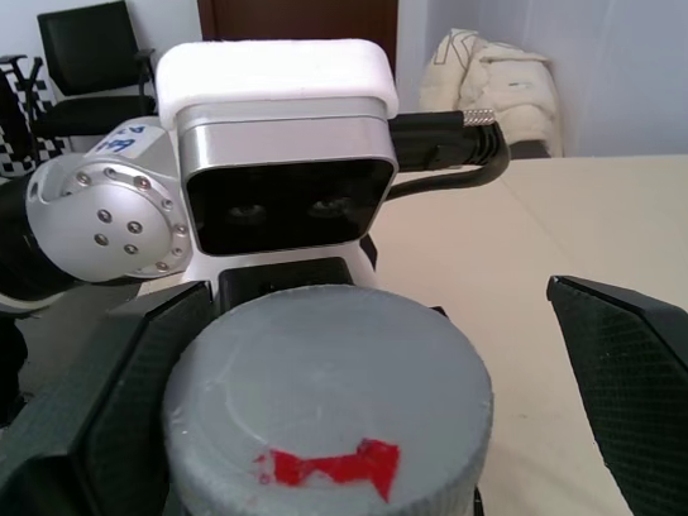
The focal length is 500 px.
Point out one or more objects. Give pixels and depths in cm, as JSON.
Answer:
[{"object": "lid", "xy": [325, 433], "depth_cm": 6.3}]

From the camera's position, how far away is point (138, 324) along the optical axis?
70 mm

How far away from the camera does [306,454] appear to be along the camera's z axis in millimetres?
61

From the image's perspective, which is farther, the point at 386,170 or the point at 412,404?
the point at 386,170

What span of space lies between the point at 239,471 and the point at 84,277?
184 mm

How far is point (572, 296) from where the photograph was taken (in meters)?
0.094

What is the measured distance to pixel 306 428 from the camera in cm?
6.4

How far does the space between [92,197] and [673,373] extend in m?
0.191

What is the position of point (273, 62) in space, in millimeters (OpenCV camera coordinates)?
(-13, -36, 91)

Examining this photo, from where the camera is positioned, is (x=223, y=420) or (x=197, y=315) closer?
(x=223, y=420)

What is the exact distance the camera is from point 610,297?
8.2 cm

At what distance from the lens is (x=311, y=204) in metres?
0.103

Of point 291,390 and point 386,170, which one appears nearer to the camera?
point 291,390

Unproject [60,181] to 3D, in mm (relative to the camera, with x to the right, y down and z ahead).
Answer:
(-110, -30, 192)

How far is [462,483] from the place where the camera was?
0.061m

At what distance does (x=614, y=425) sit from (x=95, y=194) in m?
0.184

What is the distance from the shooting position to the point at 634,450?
74 mm

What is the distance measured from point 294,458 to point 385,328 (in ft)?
0.085
